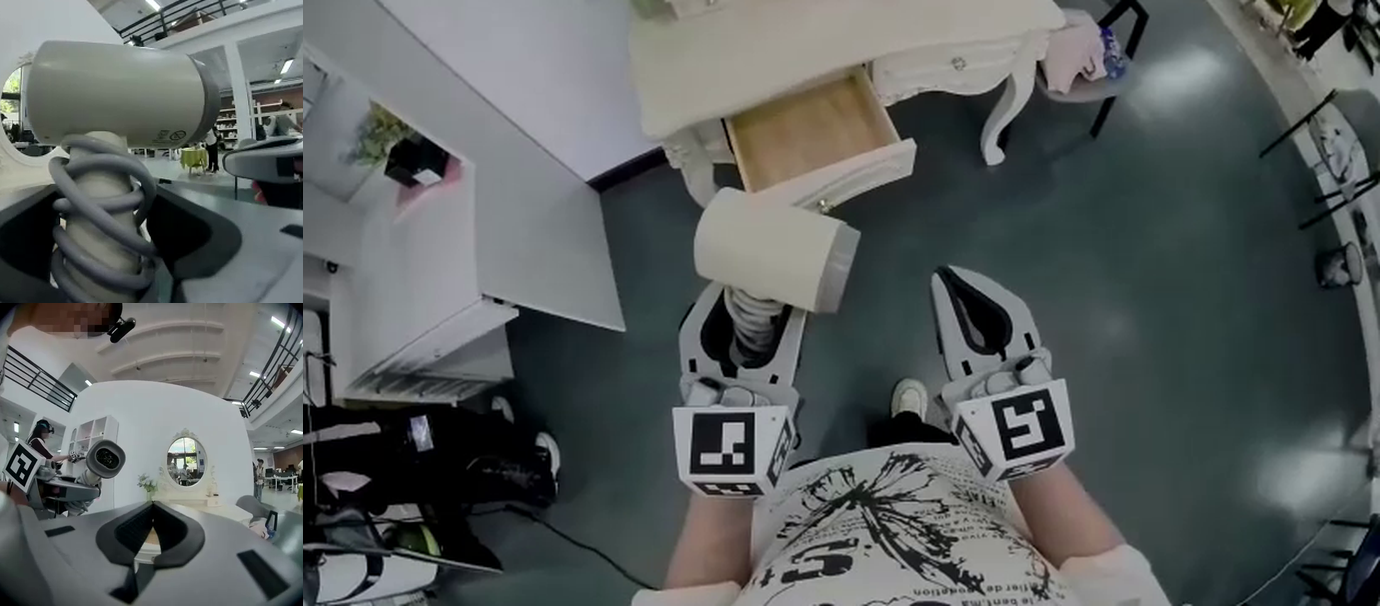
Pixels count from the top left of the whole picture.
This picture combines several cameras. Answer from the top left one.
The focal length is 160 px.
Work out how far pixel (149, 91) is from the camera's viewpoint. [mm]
82 millimeters
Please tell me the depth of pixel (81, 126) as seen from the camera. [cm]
7.8 centimeters
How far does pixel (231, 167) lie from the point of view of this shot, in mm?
188 millimeters
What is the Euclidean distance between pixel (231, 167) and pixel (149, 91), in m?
0.146 meters
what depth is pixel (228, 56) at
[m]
2.414 meters
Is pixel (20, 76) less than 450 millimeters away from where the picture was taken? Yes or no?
no
